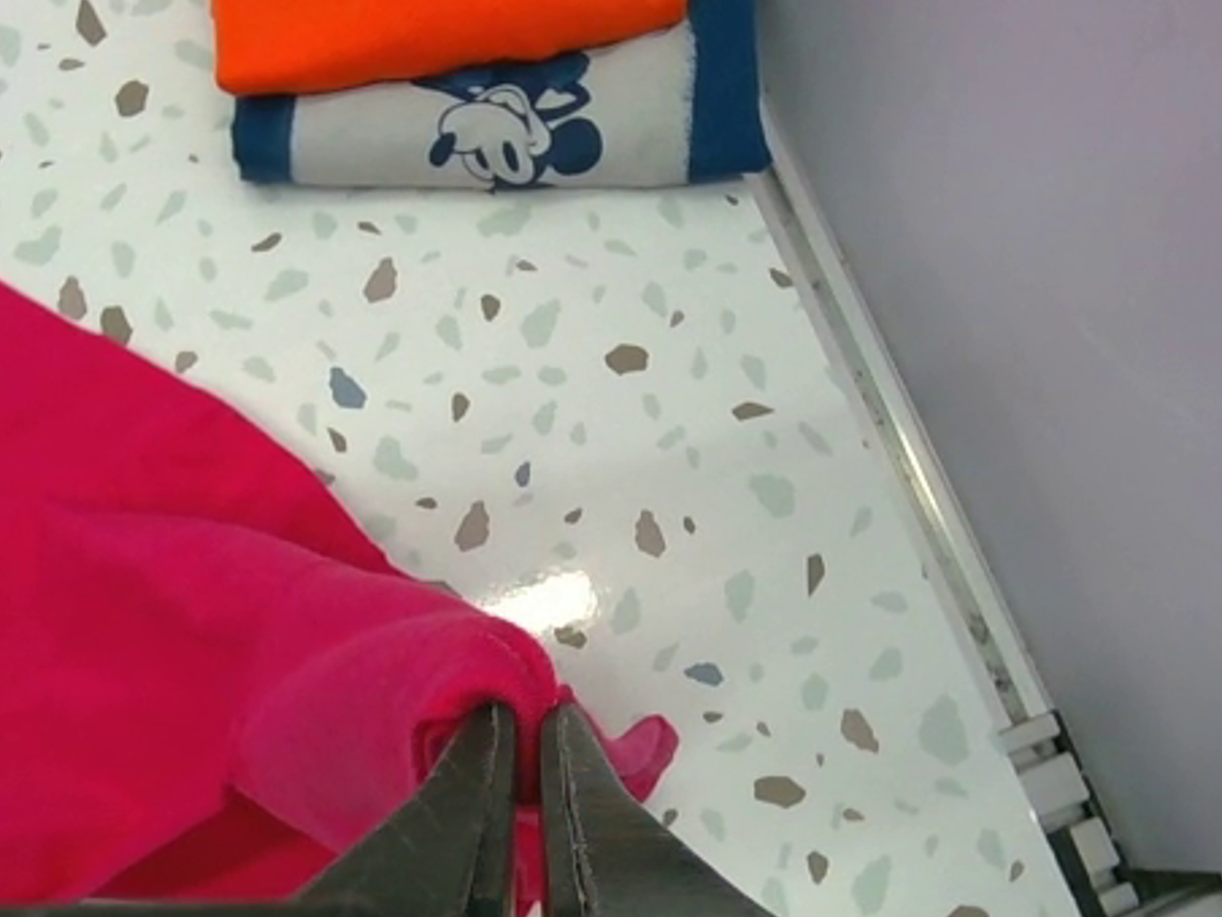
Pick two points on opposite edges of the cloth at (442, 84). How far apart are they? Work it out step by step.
Physical size ≈ 22.6 cm
Edge pixels: (239, 106), (756, 52)
Size in the image = √((756 - 239)² + (106 - 52)²) = 520 px
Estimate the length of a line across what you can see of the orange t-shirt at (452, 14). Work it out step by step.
Physical size ≈ 19.8 cm
Edge pixels: (214, 14), (682, 14)
Size in the image = 682 - 214 = 468 px
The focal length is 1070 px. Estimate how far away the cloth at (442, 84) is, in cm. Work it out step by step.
Depth = focal length · physical size / size in the image = 1070 · 22.6 / 520 = 46.5 cm
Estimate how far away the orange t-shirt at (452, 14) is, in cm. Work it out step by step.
Depth = focal length · physical size / size in the image = 1070 · 19.8 / 468 = 45.3 cm
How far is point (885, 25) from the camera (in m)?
0.444
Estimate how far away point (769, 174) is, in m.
0.508
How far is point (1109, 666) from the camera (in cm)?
44.4
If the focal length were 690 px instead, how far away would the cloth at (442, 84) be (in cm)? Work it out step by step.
Depth = focal length · physical size / size in the image = 690 · 22.6 / 520 = 30.0 cm
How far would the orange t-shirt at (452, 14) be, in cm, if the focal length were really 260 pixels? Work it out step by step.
Depth = focal length · physical size / size in the image = 260 · 19.8 / 468 = 11.0 cm
